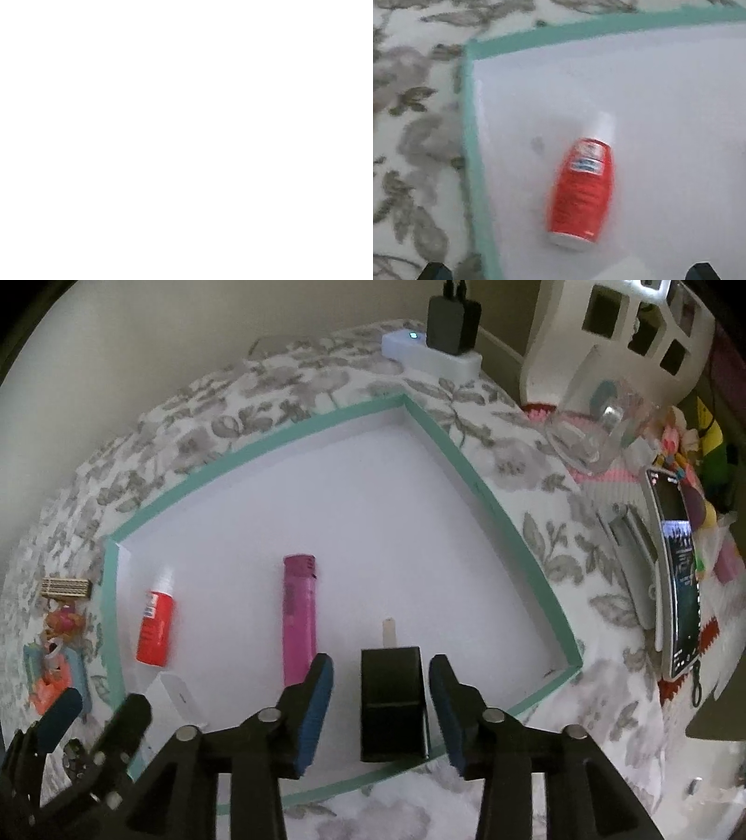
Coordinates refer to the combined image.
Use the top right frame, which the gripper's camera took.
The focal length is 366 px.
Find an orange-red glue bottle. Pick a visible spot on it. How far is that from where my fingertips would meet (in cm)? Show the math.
Where the fingertips would meet: pixel (565, 267), depth: about 13.1 cm
Orange-red glue bottle: pixel (580, 193), depth: about 17.0 cm
Ahead = object depth - fingertip depth = 17.0 - 13.1 = 3.9 cm
Right of the fingertips: about 0.7 cm
Down from the fingertips: about -2.5 cm
Straight-line distance = sqrt(ahead^2 + right^2 + down^2) = sqrt(3.9^2 + 0.7^2 + (-2.5)^2) = 4.7 cm
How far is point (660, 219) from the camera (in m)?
0.184
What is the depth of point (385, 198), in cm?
19.6
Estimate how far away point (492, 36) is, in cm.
24.9
